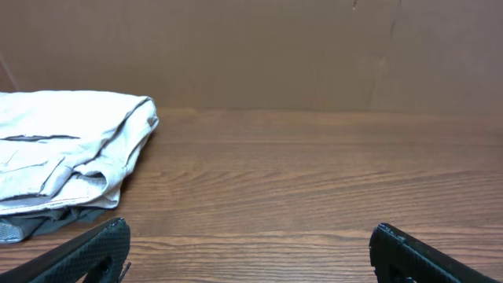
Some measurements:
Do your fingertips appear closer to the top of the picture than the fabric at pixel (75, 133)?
No.
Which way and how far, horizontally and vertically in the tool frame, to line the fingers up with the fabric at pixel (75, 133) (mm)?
Move 245mm to the left and 72mm down.
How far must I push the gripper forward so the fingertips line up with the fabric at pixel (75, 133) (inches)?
9.9in more.
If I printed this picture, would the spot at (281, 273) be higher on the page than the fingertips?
No.
